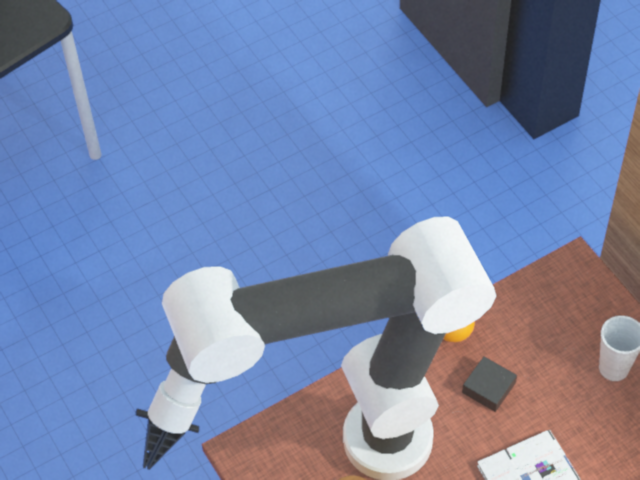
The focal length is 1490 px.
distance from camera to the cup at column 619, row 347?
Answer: 2.38m.
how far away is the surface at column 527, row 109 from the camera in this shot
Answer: 3.45m.
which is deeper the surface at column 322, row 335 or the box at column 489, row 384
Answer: The surface at column 322, row 335.
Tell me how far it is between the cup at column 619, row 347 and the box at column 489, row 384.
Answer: 0.22m.
